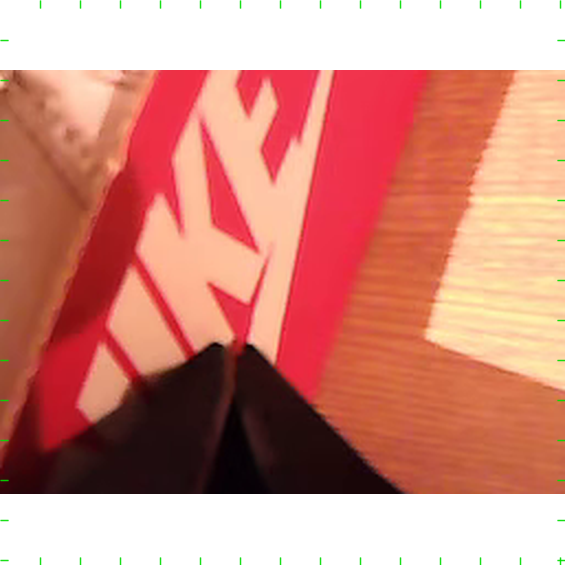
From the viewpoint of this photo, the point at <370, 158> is 0.172 m away.
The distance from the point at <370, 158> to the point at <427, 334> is 0.033 m.
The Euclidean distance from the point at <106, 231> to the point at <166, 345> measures 0.021 m.
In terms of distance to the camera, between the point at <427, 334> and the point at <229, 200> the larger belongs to the point at <427, 334>.
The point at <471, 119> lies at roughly 0.185 m from the camera.
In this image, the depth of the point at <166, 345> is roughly 0.117 m.
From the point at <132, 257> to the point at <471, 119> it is 0.098 m.
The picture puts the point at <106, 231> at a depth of 0.101 m.
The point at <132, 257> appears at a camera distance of 0.107 m.
